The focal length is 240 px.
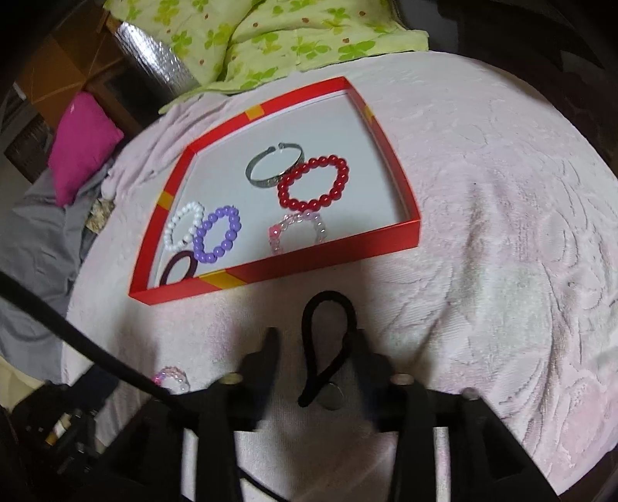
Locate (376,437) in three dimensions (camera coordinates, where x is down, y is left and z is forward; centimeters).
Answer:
(9.3, -3.5, 10.7)

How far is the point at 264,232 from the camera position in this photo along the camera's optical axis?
19.1cm

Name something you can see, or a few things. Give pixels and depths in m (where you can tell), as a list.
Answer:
- purple bead bracelet [218,239]
- red bead bracelet [313,186]
- shallow red cardboard box lid [385,146]: 0.167 m
- dark maroon band [178,269]
- silver metal cuff bangle [256,170]
- pink textured bedspread [502,192]: 0.141 m

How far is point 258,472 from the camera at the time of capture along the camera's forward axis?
11.6cm

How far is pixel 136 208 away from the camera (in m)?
0.368

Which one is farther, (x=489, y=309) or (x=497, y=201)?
(x=497, y=201)

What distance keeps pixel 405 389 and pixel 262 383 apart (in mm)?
51

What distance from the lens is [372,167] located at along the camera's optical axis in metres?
0.183

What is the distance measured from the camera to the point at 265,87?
1.402 feet

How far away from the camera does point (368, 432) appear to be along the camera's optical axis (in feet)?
0.359

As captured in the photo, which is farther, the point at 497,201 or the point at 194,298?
the point at 194,298

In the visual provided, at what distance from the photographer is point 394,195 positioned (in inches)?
6.49

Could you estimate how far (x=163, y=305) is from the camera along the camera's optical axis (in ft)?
0.682

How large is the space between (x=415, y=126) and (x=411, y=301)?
19.0cm

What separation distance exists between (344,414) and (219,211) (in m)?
0.206

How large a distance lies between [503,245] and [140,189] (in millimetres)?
659

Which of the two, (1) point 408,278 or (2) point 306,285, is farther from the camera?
(2) point 306,285

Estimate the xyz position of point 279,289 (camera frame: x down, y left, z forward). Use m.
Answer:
(0.012, 0.023, 0.166)
